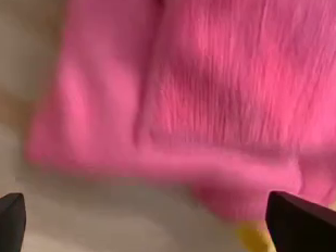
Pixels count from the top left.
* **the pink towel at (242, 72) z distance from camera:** 6.3 inches
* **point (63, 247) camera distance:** 6.8 inches
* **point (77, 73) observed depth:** 5.8 inches
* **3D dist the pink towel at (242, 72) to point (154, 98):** 1.5 inches
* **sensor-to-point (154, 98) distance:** 6.1 inches
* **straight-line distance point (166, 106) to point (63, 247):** 3.5 inches
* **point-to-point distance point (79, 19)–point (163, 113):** 2.1 inches
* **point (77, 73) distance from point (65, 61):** 0.3 inches
